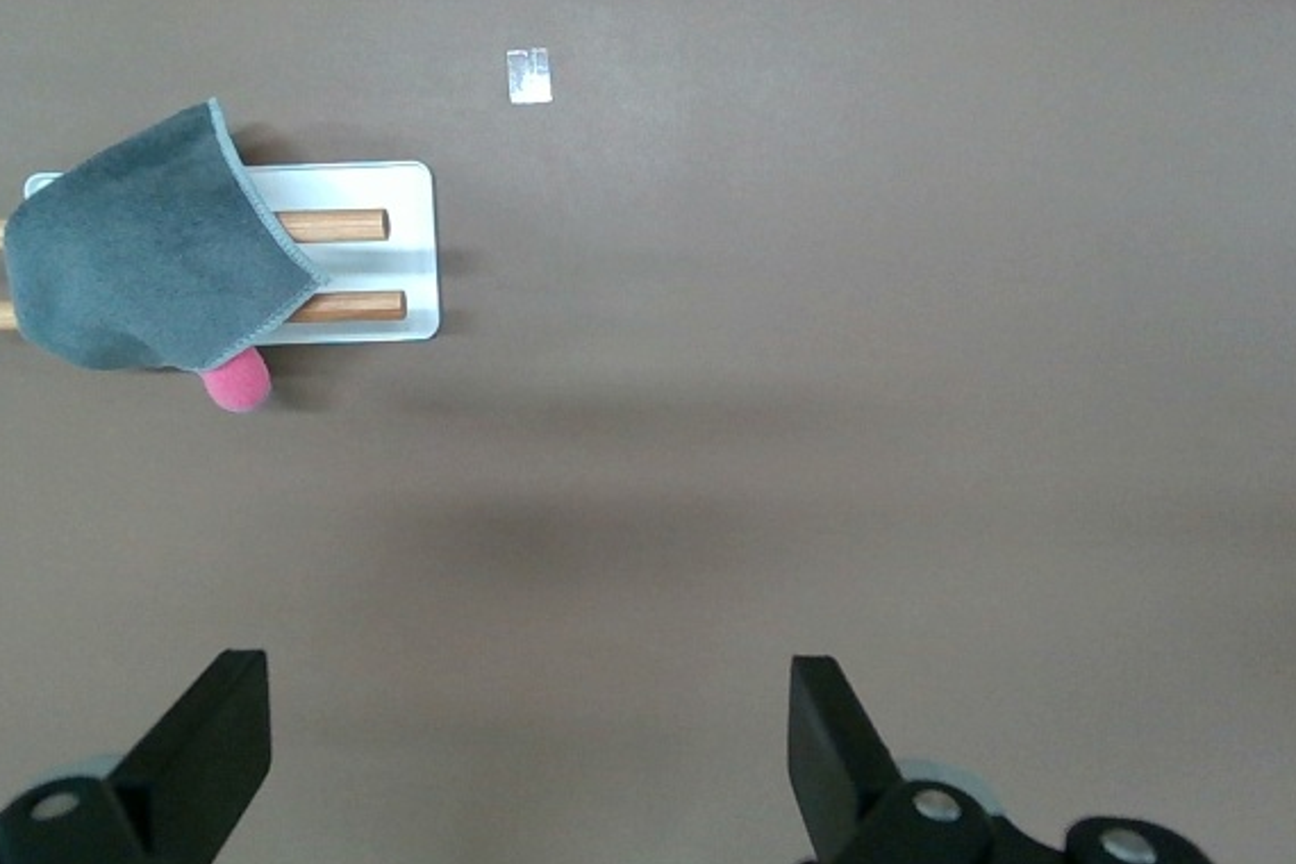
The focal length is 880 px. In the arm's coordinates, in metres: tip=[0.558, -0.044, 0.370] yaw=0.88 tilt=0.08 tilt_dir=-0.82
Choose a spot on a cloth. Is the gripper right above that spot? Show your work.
Cloth: at (139, 246)
Spot straight below the gripper: (578, 338)
Error right in the picture ≈ -0.193 m
Error up in the picture ≈ 0.067 m
Picture right, in the arm's axes = (cos(yaw), sin(yaw)) = (cos(0.88), sin(0.88)) = (0.637, 0.771)
Picture up, in the arm's axes = (-sin(yaw), cos(yaw)) = (-0.771, 0.637)
Move = error right × picture right + error up × picture up = -0.193 × (0.637, 0.771) + 0.067 × (-0.771, 0.637) = (-0.175, -0.106) m
Target = tip + move = (0.558, -0.044) + (-0.175, -0.106) = (0.383, -0.150) m
Length of the move = √((-0.175)² + (-0.106)²) = 0.205 m
Lined up (within 0.02 m)? 0.205 ≥ 0.02, so no
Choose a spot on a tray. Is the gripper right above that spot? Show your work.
Tray: at (412, 246)
Spot straight below the gripper: (578, 338)
Error right in the picture ≈ -0.098 m
Error up in the picture ≈ 0.058 m
Picture right, in the arm's axes = (cos(yaw), sin(yaw)) = (cos(0.88), sin(0.88)) = (0.637, 0.771)
Picture up, in the arm's axes = (-sin(yaw), cos(yaw)) = (-0.771, 0.637)
Move = error right × picture right + error up × picture up = -0.098 × (0.637, 0.771) + 0.058 × (-0.771, 0.637) = (-0.107, -0.039) m
Target = tip + move = (0.558, -0.044) + (-0.107, -0.039) = (0.451, -0.083) m
Length of the move = √((-0.107)² + (-0.039)²) = 0.114 m
Lined up (within 0.02 m)? 0.114 ≥ 0.02, so no
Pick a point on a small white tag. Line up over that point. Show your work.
Small white tag: at (528, 76)
Spot straight below the gripper: (578, 338)
Error right in the picture ≈ -0.027 m
Error up in the picture ≈ 0.157 m
Picture right, in the arm's axes = (cos(yaw), sin(yaw)) = (cos(0.88), sin(0.88)) = (0.637, 0.771)
Picture up, in the arm's axes = (-sin(yaw), cos(yaw)) = (-0.771, 0.637)
Move = error right × picture right + error up × picture up = -0.027 × (0.637, 0.771) + 0.157 × (-0.771, 0.637) = (-0.138, 0.079) m
Target = tip + move = (0.558, -0.044) + (-0.138, 0.079) = (0.420, 0.035) m
Length of the move = √((-0.138)² + 0.079²) = 0.159 m
Lined up to begin with (within 0.02 m)? 0.159 ≥ 0.02, so no
